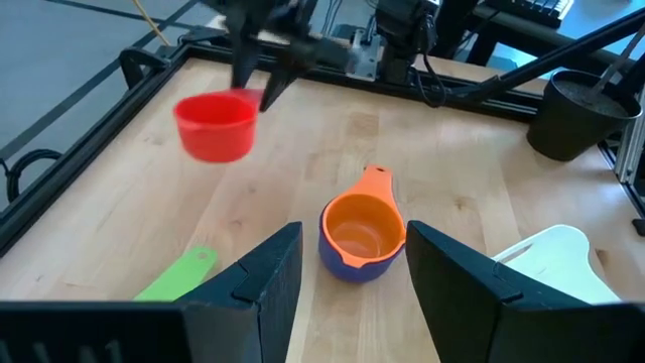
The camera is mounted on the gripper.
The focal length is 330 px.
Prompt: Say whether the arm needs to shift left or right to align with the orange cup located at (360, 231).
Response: right

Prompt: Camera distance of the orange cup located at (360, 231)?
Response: 353 mm

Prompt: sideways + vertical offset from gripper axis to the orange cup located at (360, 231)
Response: right 27 mm, down 112 mm

